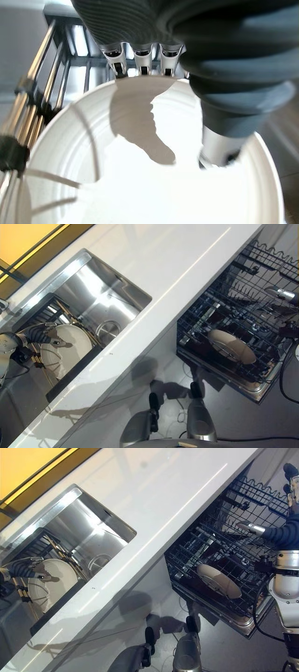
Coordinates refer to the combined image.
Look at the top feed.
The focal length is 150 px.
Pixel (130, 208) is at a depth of 0.137 metres.
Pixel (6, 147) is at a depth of 0.103 metres.
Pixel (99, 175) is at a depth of 0.150 metres.
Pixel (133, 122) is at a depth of 0.177 metres.
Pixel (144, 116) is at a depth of 0.179 metres.
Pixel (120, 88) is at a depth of 0.166 metres.
